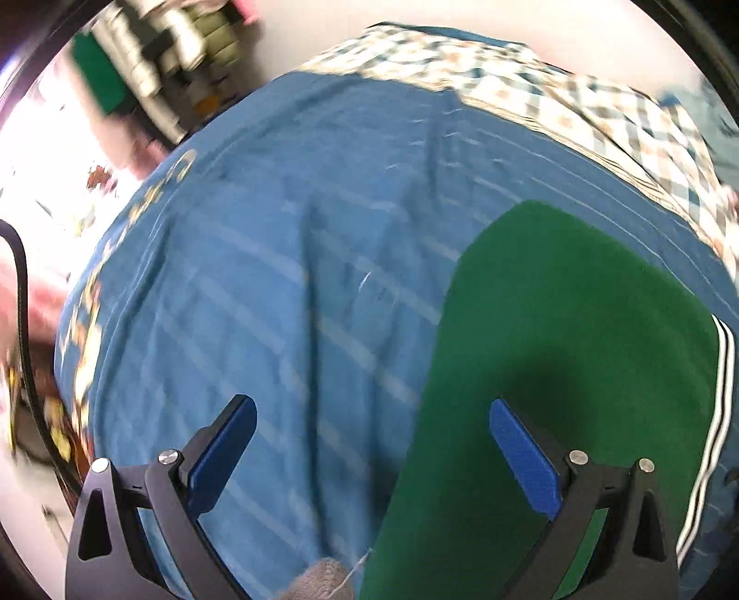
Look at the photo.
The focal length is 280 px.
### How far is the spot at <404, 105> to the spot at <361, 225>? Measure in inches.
Around 11.5 in.

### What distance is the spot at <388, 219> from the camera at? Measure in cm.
The spot at <388, 219> sits about 28.7 cm away.

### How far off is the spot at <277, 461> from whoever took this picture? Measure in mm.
That's 194 mm.

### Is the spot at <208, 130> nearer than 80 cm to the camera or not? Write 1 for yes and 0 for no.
1

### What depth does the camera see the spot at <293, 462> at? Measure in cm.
That's 19.2 cm.

